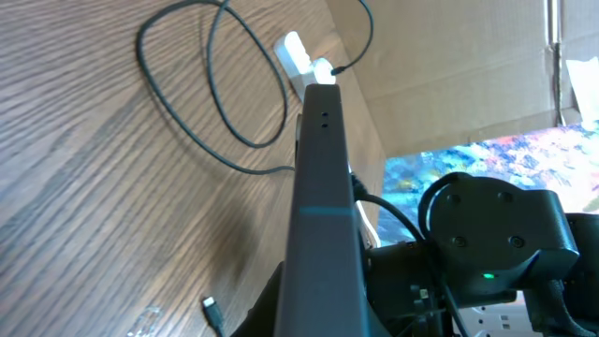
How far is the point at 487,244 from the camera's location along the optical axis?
0.166 meters

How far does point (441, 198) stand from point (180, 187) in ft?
0.704

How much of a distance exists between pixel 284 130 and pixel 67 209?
0.973 ft

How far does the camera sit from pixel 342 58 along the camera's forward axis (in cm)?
76.6

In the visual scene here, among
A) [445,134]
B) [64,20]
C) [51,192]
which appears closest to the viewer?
[51,192]

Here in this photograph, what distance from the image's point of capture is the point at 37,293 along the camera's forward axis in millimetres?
176

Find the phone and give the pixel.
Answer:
(318, 187)

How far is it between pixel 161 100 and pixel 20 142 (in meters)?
0.106

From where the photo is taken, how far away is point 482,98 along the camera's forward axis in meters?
0.772

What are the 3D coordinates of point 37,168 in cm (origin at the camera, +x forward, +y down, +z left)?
(18.7, -0.1, 16.3)

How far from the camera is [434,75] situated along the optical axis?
775mm

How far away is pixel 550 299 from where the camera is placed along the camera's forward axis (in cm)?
19.4

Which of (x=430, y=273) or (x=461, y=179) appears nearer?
(x=461, y=179)

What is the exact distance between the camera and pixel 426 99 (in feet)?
2.690

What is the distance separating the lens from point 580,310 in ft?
0.630

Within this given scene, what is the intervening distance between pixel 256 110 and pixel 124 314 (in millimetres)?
267

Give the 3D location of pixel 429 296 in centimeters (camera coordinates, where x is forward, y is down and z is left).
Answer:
(22.4, 9.4, -9.5)

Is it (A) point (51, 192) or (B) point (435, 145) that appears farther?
(B) point (435, 145)
